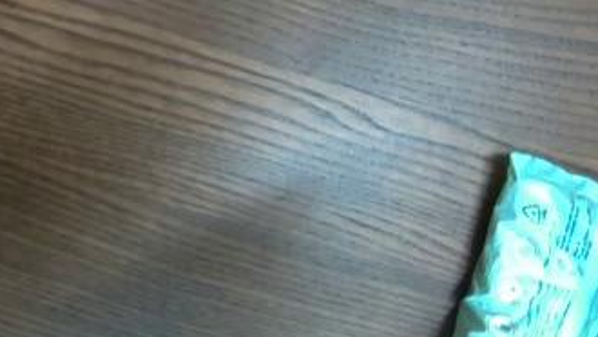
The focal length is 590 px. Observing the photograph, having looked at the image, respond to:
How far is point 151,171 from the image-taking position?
0.844ft

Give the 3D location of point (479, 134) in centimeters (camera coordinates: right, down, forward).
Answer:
(8.3, -1.6, 27.4)

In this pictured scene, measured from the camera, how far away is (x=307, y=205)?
266mm

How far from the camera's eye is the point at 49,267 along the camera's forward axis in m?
0.254

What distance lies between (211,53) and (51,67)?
0.226 ft

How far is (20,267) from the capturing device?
0.252m

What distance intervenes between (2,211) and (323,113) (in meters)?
0.146

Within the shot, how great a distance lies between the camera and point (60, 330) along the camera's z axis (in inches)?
10.06

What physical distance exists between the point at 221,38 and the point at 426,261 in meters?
0.137

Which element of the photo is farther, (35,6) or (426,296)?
(426,296)

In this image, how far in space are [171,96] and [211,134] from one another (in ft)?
0.079

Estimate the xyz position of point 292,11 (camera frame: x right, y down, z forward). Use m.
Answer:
(-0.003, -0.070, 0.262)

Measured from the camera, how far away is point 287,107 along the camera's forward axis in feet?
0.863

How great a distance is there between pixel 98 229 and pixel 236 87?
86 mm

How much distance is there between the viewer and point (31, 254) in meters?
0.253

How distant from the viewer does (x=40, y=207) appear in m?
0.252

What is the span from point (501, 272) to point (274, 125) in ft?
0.383

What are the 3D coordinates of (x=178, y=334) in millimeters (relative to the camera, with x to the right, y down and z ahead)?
(-54, 73, 261)

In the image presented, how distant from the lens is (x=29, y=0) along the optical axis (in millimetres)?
249
